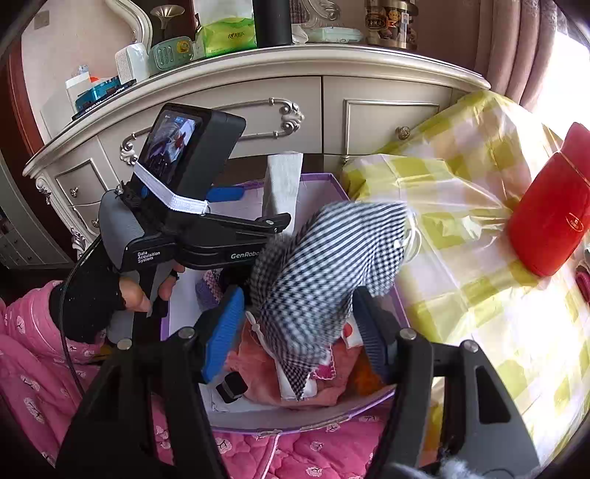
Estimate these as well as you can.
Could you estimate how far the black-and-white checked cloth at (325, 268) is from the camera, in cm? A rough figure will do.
12 cm

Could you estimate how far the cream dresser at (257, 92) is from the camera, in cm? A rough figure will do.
32 cm

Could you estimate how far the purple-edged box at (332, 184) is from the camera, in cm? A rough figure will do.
34 cm

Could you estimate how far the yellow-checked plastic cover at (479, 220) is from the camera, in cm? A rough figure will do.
27 cm

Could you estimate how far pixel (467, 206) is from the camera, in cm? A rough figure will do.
29 cm

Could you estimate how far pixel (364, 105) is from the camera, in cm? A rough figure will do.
33 cm

